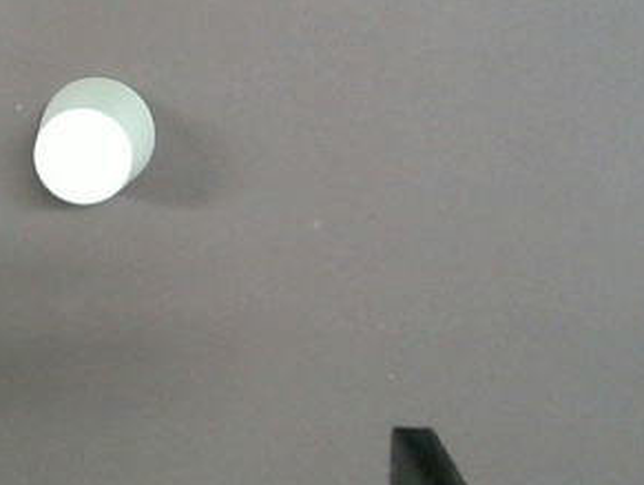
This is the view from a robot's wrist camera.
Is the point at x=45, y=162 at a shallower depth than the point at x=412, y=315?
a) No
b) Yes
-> b) Yes
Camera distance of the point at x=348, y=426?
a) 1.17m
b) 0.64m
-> b) 0.64m
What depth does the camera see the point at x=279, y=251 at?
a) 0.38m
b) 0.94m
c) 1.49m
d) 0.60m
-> d) 0.60m
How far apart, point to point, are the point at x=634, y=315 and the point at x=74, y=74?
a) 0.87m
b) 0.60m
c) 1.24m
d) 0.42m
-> d) 0.42m
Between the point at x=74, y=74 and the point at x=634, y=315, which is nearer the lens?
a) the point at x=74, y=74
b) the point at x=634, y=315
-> a) the point at x=74, y=74
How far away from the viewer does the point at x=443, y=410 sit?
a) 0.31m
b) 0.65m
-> b) 0.65m
